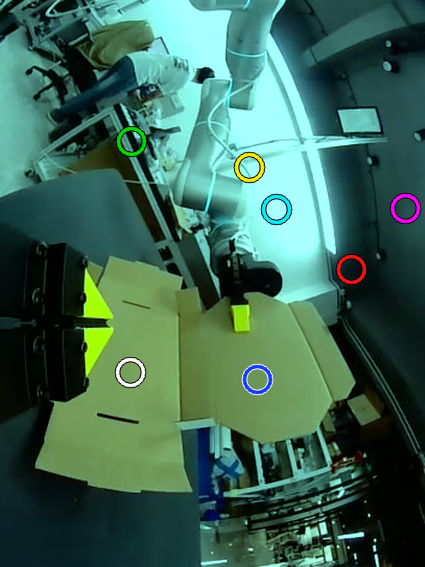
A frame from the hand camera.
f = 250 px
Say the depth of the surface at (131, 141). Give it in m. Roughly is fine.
Approximately 1.2 m
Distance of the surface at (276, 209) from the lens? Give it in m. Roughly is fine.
Approximately 3.4 m
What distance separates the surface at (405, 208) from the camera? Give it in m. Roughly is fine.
Approximately 2.3 m
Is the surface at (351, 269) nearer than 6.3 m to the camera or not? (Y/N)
Y
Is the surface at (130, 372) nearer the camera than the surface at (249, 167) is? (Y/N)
Y
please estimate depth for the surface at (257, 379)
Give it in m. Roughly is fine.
Approximately 0.3 m
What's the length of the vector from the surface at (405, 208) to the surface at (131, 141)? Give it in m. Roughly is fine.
Approximately 3.0 m
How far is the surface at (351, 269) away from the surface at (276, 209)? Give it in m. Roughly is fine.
Approximately 1.6 m
